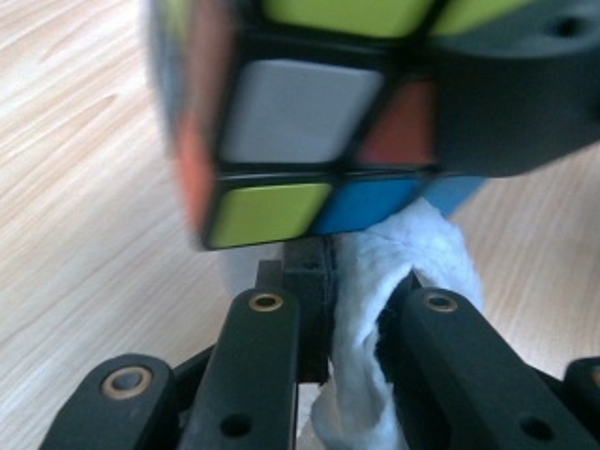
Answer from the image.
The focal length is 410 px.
- Let me check the distance from the surface at (173, 398) to the surface at (595, 302). I need it in centimeters. Return JSON.
- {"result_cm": 21.6}
- Tell me: the surface at (430, 409) or the surface at (122, 177), which is nearer the camera? Return JSON.
- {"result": "surface at (430, 409)"}
- Tell me the distance from the viewpoint to the surface at (567, 340). I need it in centimeters. Return JSON.
- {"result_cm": 19.0}
